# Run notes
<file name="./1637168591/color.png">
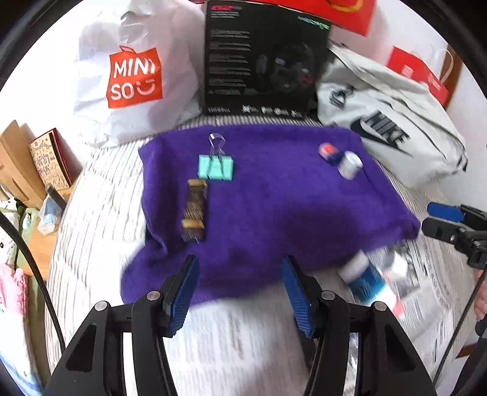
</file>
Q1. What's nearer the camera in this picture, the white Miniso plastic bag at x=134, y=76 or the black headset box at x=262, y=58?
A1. white Miniso plastic bag

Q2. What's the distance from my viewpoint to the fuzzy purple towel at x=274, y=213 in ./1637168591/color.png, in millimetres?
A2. 212

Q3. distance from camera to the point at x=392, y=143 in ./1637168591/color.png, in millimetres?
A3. 250

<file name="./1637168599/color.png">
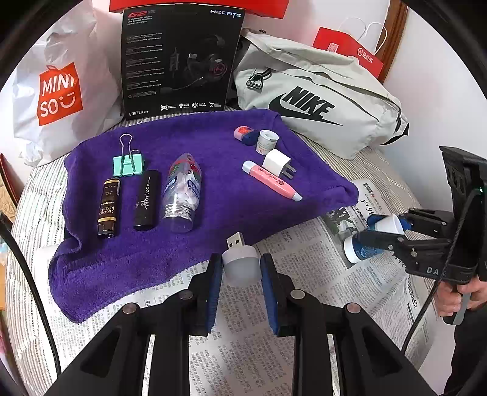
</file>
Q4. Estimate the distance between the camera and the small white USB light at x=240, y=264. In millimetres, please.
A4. 111

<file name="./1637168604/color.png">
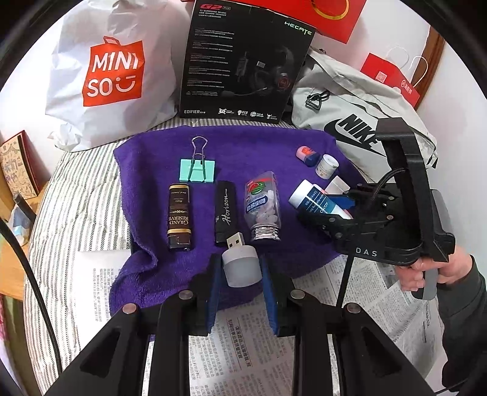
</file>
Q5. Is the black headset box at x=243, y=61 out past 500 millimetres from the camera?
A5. No

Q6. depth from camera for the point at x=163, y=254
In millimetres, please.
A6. 154

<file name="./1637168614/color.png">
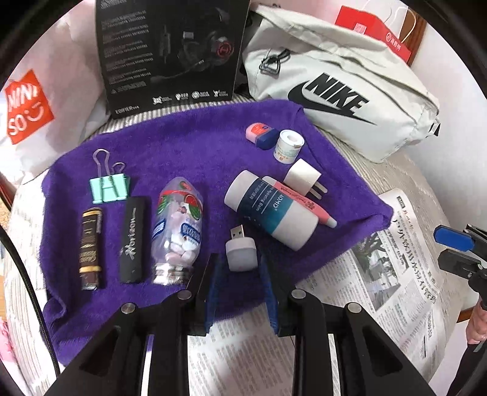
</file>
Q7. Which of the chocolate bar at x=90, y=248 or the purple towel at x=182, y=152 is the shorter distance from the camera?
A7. chocolate bar

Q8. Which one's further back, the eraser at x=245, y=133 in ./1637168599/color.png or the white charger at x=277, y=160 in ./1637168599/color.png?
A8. eraser

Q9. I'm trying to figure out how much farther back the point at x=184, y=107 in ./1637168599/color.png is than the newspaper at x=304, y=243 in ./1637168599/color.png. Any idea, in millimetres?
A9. 117

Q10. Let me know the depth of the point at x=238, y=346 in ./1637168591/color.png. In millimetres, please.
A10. 137

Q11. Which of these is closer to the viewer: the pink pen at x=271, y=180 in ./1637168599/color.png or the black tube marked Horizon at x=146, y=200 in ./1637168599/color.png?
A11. black tube marked Horizon

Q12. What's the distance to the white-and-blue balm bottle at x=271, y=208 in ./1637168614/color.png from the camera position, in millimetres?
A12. 143

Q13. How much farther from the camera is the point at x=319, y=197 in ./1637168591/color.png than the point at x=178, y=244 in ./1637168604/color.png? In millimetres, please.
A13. 69

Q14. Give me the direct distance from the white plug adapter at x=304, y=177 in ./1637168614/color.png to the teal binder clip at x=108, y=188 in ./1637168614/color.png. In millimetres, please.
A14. 196

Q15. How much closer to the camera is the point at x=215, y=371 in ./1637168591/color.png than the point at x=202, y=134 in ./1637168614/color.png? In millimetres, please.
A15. 94

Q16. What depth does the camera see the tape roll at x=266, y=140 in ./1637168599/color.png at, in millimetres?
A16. 260

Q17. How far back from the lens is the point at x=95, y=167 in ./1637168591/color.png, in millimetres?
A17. 244

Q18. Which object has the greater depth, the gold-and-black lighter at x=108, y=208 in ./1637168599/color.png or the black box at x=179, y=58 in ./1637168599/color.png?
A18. black box

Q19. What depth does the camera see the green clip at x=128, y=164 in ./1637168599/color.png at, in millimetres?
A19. 204

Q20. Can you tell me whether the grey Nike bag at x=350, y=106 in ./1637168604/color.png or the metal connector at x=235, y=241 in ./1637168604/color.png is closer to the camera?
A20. metal connector

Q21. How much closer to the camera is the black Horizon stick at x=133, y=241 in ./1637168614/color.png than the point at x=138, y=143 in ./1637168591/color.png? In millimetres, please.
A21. 142

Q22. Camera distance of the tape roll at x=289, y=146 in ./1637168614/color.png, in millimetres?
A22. 193

